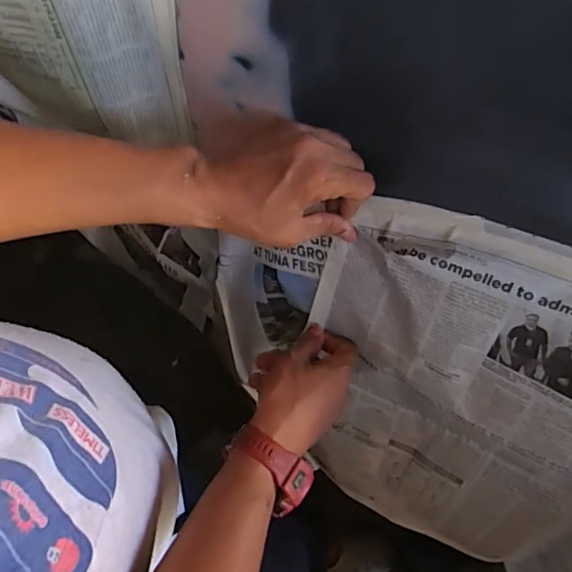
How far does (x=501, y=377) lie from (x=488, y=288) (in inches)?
3.47

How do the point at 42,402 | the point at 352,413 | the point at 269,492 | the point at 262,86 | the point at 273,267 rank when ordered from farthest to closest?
the point at 352,413 > the point at 273,267 > the point at 262,86 > the point at 269,492 > the point at 42,402

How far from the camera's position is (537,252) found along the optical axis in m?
0.372

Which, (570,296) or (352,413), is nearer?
(570,296)

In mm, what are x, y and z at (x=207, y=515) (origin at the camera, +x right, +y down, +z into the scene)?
(-58, 170, 375)

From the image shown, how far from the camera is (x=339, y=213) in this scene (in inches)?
17.26

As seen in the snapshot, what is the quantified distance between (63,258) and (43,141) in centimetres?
135.0

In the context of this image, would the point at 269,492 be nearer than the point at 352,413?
Yes

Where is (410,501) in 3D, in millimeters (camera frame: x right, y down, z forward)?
(172, 298, 693)

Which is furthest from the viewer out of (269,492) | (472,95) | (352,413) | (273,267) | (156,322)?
(156,322)

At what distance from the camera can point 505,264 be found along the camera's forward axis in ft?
1.244

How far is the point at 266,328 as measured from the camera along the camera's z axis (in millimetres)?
601

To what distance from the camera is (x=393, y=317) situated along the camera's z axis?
1.502 ft

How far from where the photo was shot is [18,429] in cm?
28.7

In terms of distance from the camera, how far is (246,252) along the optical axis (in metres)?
0.583

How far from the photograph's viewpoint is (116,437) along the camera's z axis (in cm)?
36.0

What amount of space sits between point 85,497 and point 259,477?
0.134 m

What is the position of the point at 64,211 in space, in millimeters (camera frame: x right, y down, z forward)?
(-156, -52, 362)

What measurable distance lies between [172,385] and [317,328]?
3.240 feet

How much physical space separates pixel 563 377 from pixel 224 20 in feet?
1.283

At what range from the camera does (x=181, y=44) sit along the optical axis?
1.491ft

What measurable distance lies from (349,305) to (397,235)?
93 mm

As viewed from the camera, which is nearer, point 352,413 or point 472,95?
point 472,95
